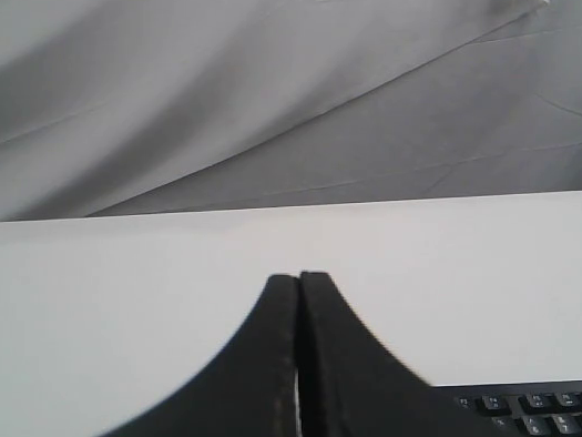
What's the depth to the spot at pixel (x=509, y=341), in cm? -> 29.6 centimetres from the camera.
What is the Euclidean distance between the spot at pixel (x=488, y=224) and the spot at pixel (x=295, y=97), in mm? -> About 361 millimetres, straight-line.
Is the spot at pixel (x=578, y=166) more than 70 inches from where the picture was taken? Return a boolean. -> false
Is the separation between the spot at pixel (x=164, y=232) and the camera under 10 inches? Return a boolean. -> false
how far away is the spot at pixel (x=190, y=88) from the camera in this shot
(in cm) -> I'd say 69.1 centimetres.
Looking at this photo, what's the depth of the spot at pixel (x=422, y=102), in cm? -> 69.5 centimetres, roughly.
